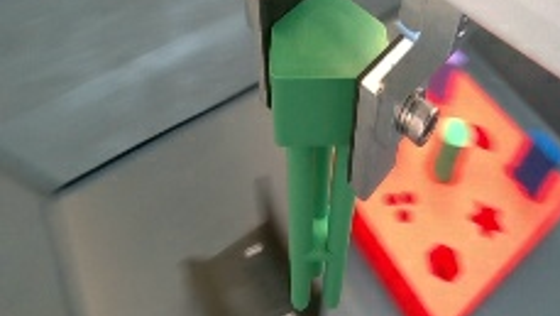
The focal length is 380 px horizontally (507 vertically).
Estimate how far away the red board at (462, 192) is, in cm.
44.4
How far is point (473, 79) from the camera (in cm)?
59.4
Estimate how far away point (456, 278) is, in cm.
39.5
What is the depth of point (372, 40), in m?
0.13
